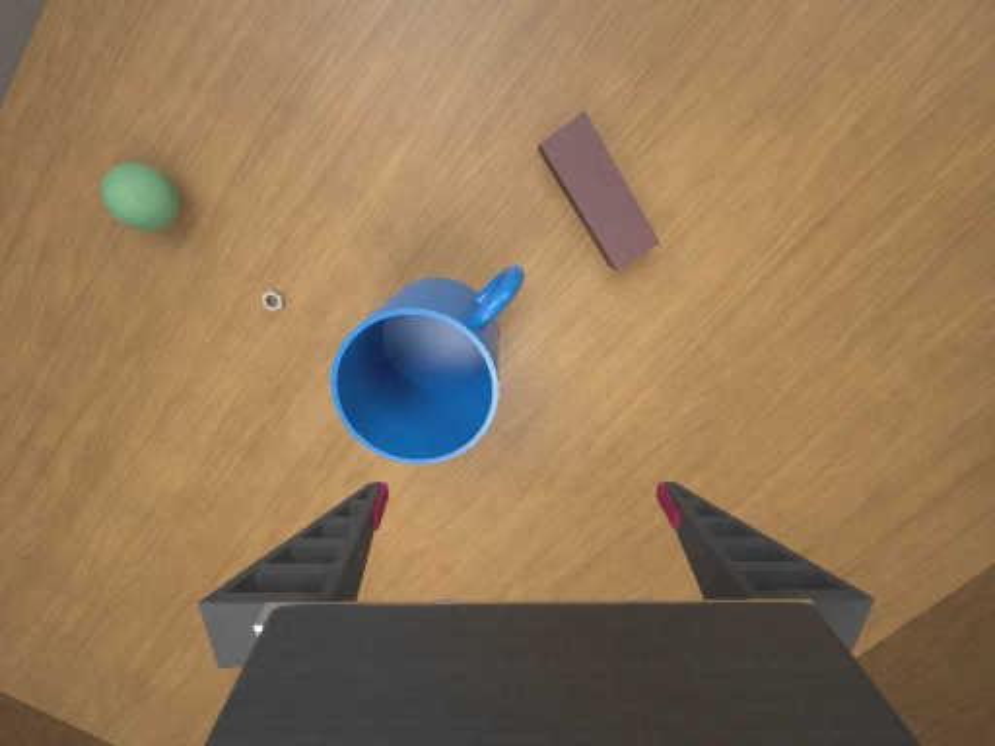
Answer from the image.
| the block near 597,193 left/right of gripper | right |
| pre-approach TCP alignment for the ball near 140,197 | left: 21.4 centimetres; up: 6.8 centimetres |
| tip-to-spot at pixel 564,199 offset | right: 4.1 centimetres; up: 6.5 centimetres; forward: 22.5 centimetres |
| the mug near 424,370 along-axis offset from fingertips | 21.5 centimetres |
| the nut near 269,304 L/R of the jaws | left |
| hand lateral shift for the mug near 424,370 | left: 5.7 centimetres |
